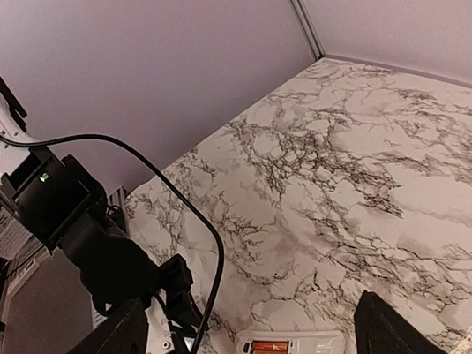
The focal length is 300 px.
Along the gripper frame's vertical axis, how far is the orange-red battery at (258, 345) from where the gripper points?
down 23.5 cm

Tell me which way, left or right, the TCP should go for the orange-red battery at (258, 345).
right

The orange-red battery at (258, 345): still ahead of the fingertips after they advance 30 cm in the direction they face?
no

